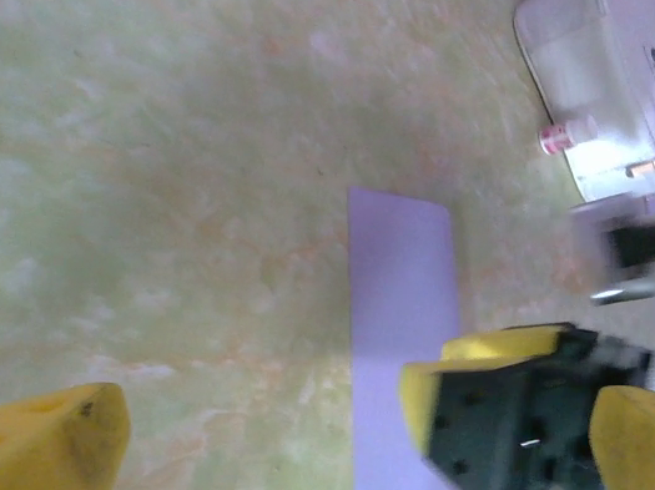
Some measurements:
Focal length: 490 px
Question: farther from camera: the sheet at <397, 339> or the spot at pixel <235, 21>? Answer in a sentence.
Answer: Between the sheet at <397, 339> and the spot at pixel <235, 21>, the greater distance from the camera belongs to the sheet at <397, 339>.

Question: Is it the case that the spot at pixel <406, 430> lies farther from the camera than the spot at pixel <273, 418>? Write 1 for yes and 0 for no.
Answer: 1

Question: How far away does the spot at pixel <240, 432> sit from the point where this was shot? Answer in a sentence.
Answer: The estimated depth of the spot at pixel <240, 432> from the camera is 9.3 inches.

